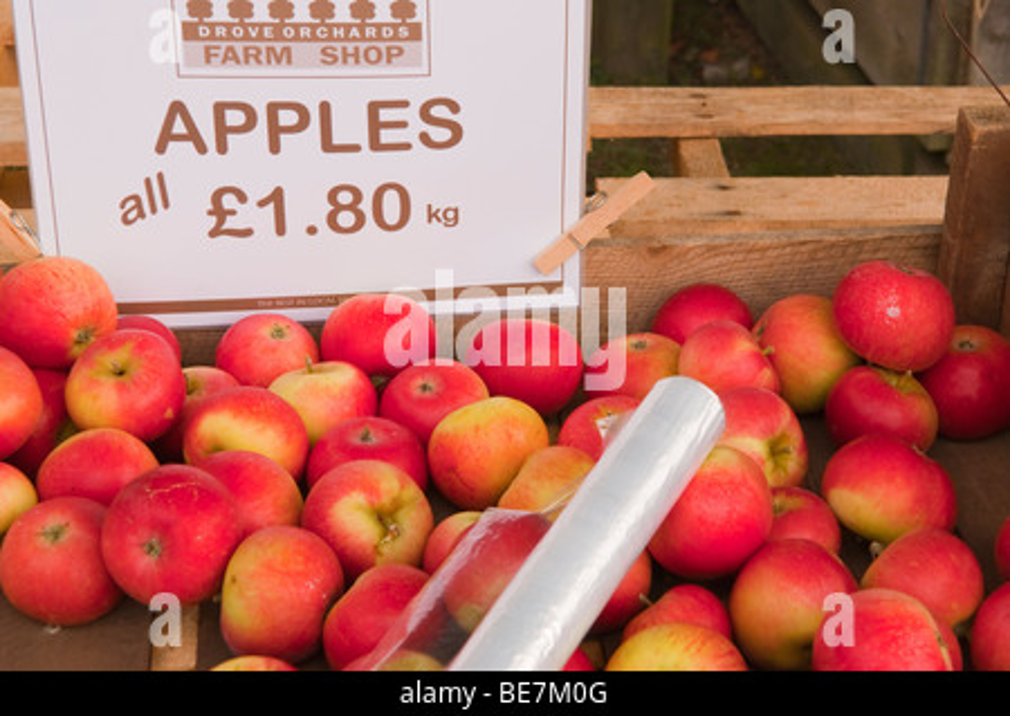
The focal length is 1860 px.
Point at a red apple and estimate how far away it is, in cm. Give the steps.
Location: (171, 535)
Opposite edges: (120, 584), (223, 485)
Span in the image = √((223 − 120)² + (584 − 485)²) = 143 px
Physical span ≈ 6.0 cm
Depth = focal length × physical span / span in the image = 1860 × 6.0 / 143 = 78.0 cm
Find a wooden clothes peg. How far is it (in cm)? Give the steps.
Location: (593, 223)
Opposite edges: (539, 270), (652, 178)
Span in the image = √((652 − 539)² + (270 − 178)²) = 146 px
Physical span ≈ 7.6 cm
Depth = focal length × physical span / span in the image = 1860 × 7.6 / 146 = 96.8 cm
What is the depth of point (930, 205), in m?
1.300
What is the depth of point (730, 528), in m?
0.789
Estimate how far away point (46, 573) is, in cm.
78.6
